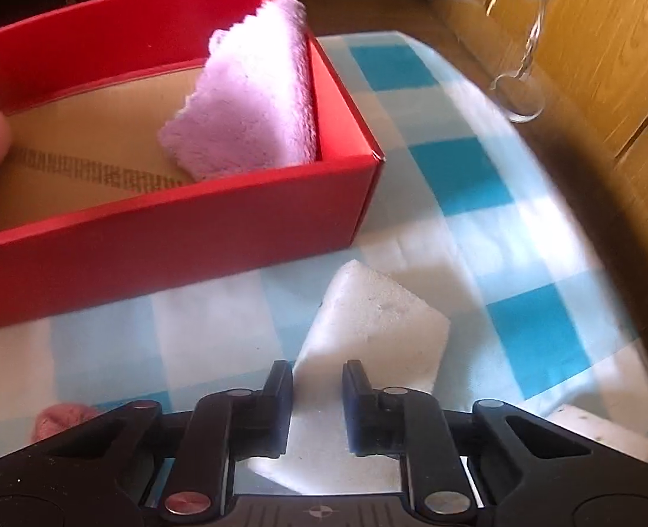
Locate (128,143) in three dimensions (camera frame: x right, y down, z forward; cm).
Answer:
(-11.5, -7.1, 23.5)

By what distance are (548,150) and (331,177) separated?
2.215 ft

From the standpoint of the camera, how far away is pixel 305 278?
0.21m

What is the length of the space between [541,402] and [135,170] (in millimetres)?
246

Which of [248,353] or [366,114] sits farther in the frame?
[366,114]

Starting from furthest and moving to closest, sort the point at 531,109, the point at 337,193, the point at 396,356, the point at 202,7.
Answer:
the point at 531,109 → the point at 202,7 → the point at 337,193 → the point at 396,356

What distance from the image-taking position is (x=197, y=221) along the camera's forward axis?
16.8 centimetres

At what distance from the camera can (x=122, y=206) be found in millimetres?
147

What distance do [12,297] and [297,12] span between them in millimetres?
196

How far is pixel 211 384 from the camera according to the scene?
6.97 inches

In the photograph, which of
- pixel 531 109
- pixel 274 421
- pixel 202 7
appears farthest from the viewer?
pixel 531 109

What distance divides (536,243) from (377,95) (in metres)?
0.14

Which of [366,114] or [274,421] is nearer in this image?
[274,421]

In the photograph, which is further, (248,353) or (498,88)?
(498,88)

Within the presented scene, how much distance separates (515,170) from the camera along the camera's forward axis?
265mm

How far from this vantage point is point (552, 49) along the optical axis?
1.987 feet

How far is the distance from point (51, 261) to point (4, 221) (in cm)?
8.3

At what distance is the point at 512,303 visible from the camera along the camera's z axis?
217mm

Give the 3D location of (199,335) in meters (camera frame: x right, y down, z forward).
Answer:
(-0.054, 0.032, 0.187)

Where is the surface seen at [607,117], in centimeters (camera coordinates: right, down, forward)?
(42.9, -22.4, 54.2)

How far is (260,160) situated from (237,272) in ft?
0.20

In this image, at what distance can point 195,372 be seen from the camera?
7.01 inches

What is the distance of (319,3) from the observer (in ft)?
2.78
